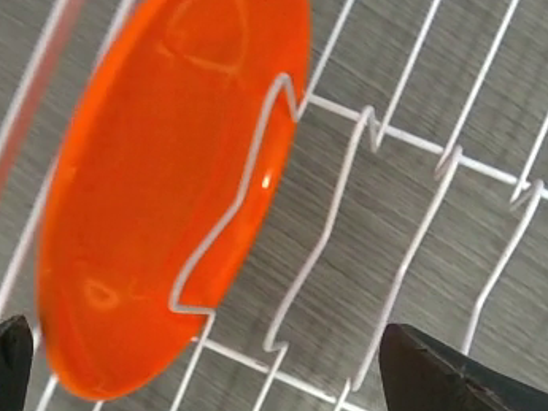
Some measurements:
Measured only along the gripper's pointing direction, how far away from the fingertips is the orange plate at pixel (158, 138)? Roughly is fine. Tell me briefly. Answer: 44 mm or so.
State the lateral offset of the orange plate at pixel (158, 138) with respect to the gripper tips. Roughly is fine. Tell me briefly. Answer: Around 13 mm to the left.
